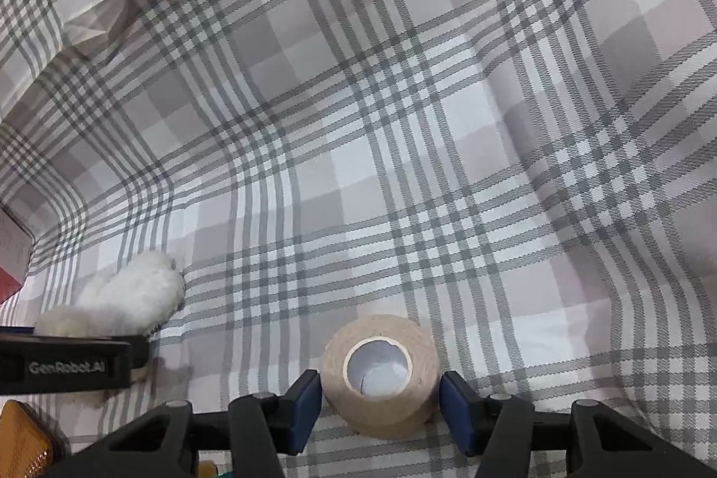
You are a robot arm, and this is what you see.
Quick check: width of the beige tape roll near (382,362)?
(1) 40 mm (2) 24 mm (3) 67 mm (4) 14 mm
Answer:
1
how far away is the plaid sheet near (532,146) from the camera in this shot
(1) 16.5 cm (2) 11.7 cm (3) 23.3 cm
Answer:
1
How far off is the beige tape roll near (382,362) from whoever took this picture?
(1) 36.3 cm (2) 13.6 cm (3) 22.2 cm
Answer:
2
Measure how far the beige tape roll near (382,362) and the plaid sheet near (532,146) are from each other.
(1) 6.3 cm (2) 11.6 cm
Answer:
2
